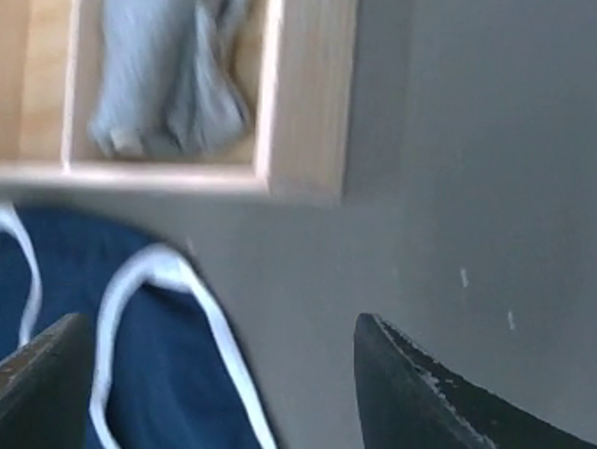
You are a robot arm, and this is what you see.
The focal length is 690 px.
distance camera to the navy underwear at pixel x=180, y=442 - 12.2 in
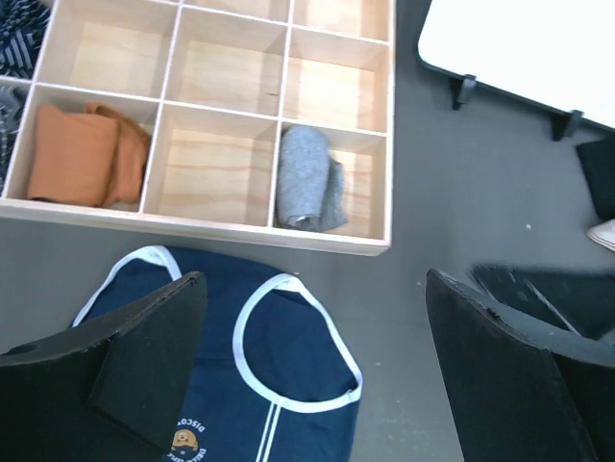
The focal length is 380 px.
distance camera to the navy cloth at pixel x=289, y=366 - 13.8 in
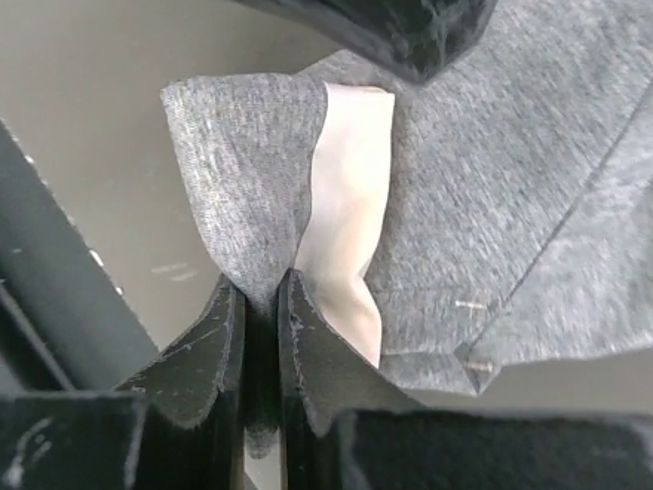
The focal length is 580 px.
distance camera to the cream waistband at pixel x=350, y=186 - 5.6 in
